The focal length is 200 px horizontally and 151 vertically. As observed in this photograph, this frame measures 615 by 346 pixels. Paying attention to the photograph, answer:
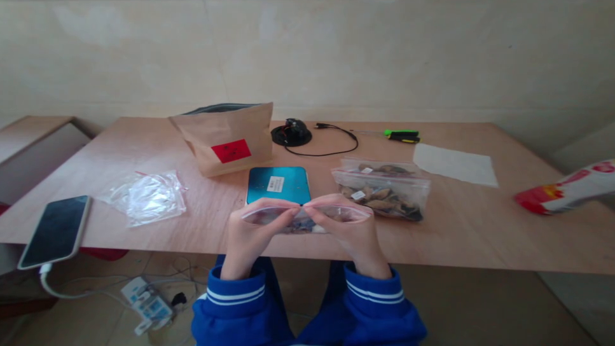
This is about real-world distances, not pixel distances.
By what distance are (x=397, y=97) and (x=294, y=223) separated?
0.570 m

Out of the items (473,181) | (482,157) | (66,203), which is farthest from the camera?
(482,157)

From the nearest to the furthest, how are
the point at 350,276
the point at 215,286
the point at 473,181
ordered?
the point at 215,286
the point at 350,276
the point at 473,181

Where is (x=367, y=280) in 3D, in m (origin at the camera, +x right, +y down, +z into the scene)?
(0.067, 0.165, 0.263)

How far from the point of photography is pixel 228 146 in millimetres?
371

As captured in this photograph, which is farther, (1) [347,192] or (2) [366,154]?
(2) [366,154]

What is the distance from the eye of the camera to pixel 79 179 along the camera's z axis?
40.5 cm

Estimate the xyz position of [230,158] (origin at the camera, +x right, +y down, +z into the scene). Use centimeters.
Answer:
(-16.2, -4.2, 40.7)

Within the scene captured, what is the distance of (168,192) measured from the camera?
0.409 m

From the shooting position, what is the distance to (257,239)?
0.800 feet

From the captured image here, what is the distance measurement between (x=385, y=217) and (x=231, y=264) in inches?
12.11

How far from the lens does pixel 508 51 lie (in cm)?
50.8

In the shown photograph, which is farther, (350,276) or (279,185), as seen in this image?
(279,185)

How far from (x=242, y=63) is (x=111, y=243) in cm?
59.5

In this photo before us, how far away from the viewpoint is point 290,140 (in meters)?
0.574

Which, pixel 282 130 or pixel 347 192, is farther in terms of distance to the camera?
pixel 282 130

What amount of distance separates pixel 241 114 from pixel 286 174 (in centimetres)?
20.2

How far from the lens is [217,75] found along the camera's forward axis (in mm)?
489

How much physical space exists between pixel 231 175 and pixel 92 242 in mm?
301

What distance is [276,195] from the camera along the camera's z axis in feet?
1.352

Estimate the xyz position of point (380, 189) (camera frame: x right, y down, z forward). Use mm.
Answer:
(135, 40, 421)

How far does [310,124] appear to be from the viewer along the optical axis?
646mm

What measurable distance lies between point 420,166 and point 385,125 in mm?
217
